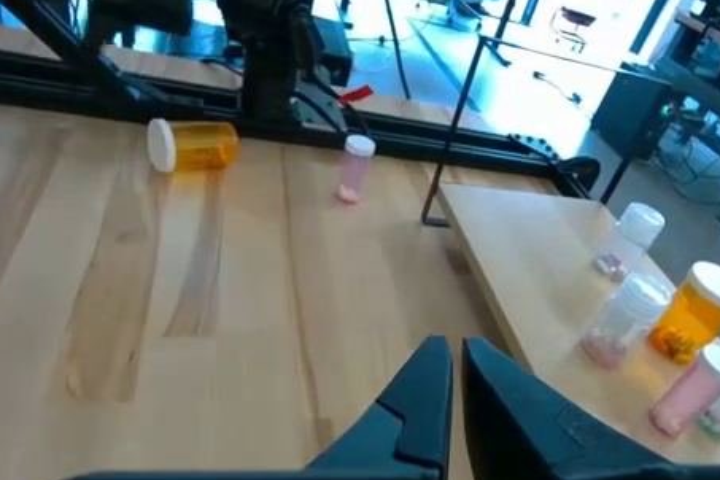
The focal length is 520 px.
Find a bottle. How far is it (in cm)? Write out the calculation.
Pixel: (636, 304)
Opposite edges: (596, 360), (654, 278)
Size in pixels = √((654 − 596)² + (360 − 278)²) = 100 px
Actual size ≈ 6.7 cm
Distance from the camera = focal length × actual size ÷ size in pixels = 520 × 6.7 ÷ 100 = 34.8 cm
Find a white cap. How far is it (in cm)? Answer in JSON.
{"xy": [714, 280], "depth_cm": 35.1}
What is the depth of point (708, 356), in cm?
29.2
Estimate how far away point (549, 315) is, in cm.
38.1
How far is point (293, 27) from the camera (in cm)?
47.8
